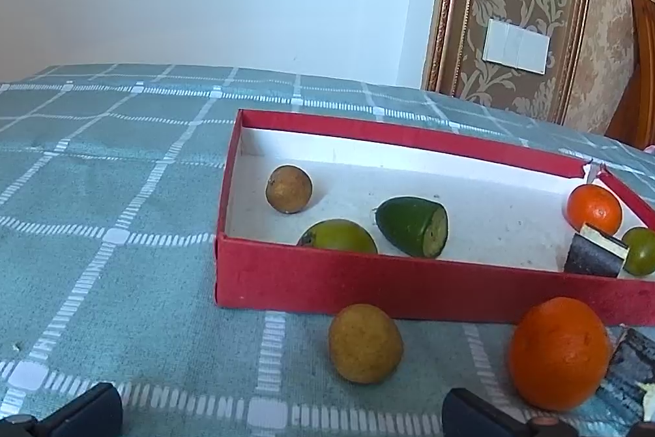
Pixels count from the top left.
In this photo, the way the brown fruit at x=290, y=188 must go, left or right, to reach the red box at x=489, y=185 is right.
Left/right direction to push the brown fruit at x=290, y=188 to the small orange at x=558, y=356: right.
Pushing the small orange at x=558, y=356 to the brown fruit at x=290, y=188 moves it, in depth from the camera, farther
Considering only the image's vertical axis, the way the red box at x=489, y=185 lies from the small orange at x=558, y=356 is up.
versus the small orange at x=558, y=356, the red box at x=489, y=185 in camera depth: farther
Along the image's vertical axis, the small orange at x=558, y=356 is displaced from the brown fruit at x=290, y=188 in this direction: down.
